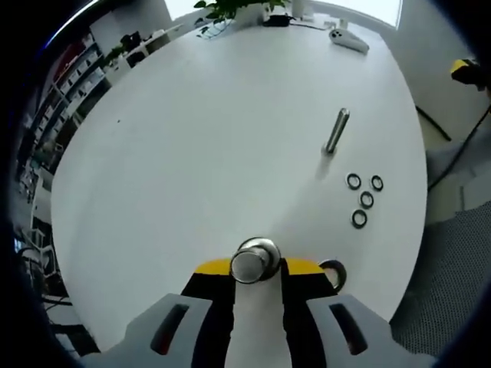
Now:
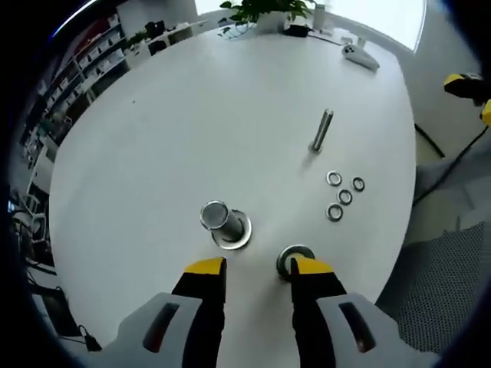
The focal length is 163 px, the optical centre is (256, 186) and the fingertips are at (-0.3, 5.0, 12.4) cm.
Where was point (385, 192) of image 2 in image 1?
[402, 187]
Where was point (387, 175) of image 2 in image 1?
[401, 167]
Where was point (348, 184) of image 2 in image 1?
[367, 185]
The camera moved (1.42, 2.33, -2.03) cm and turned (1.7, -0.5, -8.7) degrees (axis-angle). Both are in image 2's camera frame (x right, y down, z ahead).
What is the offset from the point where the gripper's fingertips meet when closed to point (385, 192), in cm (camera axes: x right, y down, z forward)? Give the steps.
Same point in image 1: (402, 187)
Lens distortion: too large to triangulate
Depth ≈ 15.8 cm
Right of the camera ≈ 16.3 cm
Down from the camera ≈ 0.7 cm
From the fingertips = (right, down, depth) - fingertips = (16.3, 0.7, 15.8) - (-0.3, 5.0, 12.4) = (16.6, -4.3, 3.4) cm
Between the fingers? no
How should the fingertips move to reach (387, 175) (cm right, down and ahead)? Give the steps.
Same point in image 1: (401, 167)
Lens distortion: too large to triangulate
Depth ≈ 16.8 cm
Right of the camera ≈ 17.9 cm
Down from the camera ≈ -1.6 cm
From the fingertips = (right, down, depth) - fingertips = (17.9, -1.6, 16.8) - (-0.3, 5.0, 12.4) = (18.2, -6.6, 4.4) cm
Between the fingers? no
